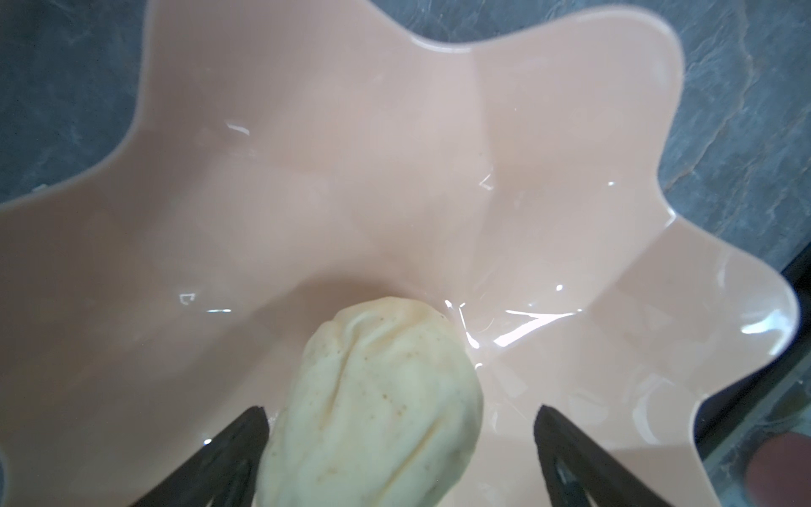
Would the hand remain short of the peach-pink fruit bowl at (395, 175) following a 21 mm forward move along its axis? Return a boolean. Answer: True
How far do the arm's fingertips sit from the cream pear at (377, 395) (millimeters)? Digits only. Answer: 29
Sideways and up-down adjustment to point the claw at the peach-pink fruit bowl at (395, 175) (millimeters)? Answer: 1 left, 67 up
